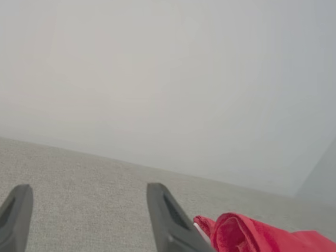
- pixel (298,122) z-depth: 0.819 m.
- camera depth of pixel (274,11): 0.686 m.
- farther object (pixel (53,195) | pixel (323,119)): Pixel (323,119).
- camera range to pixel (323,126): 0.845 m.
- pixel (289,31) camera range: 0.714 m.
